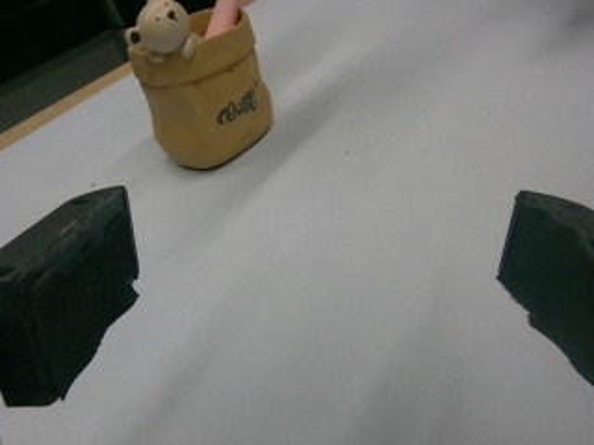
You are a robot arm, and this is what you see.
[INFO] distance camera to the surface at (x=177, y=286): 19.9 cm
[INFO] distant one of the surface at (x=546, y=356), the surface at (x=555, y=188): The surface at (x=555, y=188)
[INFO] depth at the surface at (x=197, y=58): 22.4 cm
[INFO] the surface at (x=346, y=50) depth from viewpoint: 37.2 cm
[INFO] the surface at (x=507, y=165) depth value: 21.9 cm
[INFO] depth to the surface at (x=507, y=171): 21.6 cm
